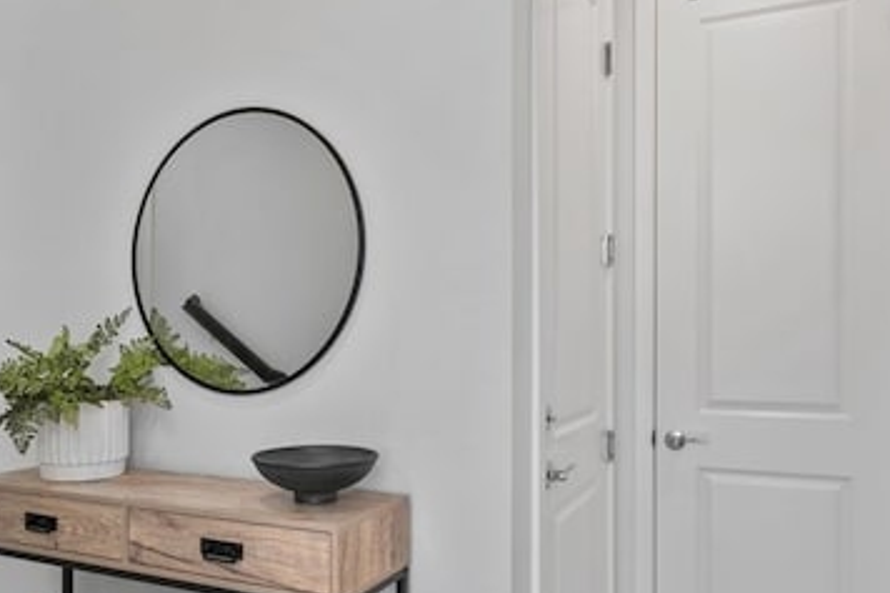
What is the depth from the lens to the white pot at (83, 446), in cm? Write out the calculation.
Opposite edges: (36, 441), (130, 441)
True size across the line of sight ~ 23.2 cm
Apparent size = 130 - 36 = 94 px
Focal length ~ 800 px
Distance = focal length * true size / apparent size = 800 * 23.2 / 94 = 197.4 cm
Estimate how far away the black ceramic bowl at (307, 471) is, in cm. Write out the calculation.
Opposite edges: (252, 464), (376, 464)
True size across the line of sight ~ 25.6 cm
Apparent size = 376 - 252 = 124 px
Distance = focal length * true size / apparent size = 800 * 25.6 / 124 = 165.2 cm
